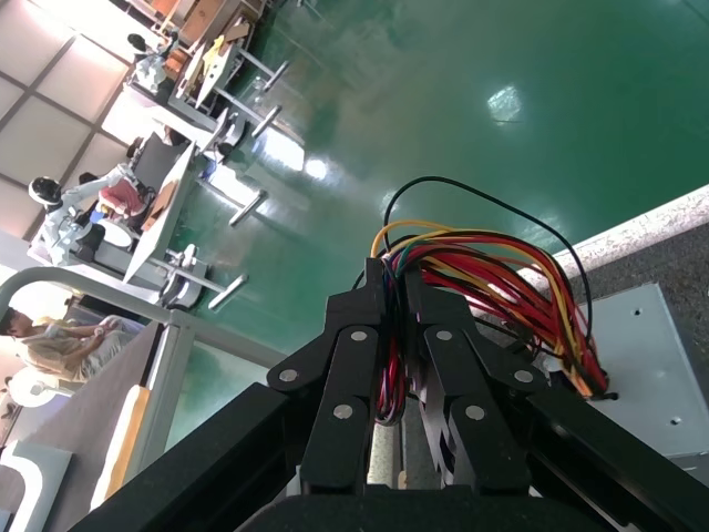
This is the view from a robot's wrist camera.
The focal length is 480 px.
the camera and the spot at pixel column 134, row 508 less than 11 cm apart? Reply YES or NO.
YES
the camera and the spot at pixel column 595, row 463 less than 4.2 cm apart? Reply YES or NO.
NO
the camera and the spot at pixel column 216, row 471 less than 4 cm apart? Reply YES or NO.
NO
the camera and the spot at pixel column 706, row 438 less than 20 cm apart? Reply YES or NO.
NO
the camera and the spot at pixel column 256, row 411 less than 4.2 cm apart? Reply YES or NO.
NO
